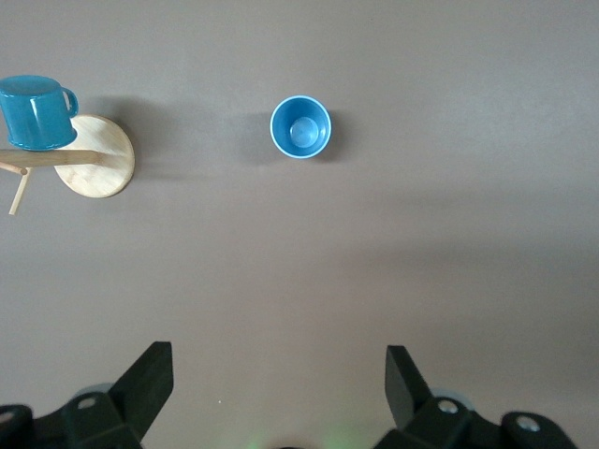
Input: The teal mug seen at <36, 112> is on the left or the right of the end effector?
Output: left
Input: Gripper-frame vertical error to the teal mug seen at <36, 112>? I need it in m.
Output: up: 0.176
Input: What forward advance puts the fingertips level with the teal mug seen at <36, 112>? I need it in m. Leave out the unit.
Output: 0.278
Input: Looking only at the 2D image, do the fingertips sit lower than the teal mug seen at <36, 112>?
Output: yes
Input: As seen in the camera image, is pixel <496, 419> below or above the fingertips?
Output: below
